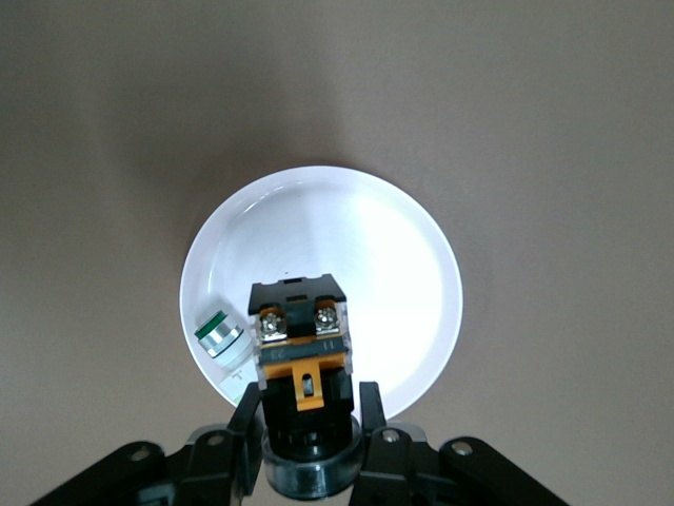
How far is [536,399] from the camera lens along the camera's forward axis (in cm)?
30.4

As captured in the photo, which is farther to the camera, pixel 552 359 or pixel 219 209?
pixel 552 359

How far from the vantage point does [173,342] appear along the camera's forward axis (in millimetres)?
290

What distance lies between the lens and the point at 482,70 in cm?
25.4

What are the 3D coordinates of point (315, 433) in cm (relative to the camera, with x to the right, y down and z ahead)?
(-0.7, 5.5, 12.4)

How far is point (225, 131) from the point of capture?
259 mm

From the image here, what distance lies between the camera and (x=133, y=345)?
0.290m

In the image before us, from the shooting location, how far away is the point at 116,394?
29.8cm

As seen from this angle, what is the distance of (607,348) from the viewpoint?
0.296 meters

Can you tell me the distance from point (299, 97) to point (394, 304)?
5.90 inches

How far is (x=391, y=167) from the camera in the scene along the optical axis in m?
0.266

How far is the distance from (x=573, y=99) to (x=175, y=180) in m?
0.262

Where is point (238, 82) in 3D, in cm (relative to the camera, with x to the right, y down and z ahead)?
(-6.3, -10.7, 25.3)

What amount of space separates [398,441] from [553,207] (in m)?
0.221

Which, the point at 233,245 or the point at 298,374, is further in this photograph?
the point at 233,245

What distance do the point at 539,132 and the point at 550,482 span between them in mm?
269

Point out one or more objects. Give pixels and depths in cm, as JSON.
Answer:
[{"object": "orange switch", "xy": [300, 348], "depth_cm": 11.9}]

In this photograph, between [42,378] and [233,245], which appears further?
[42,378]
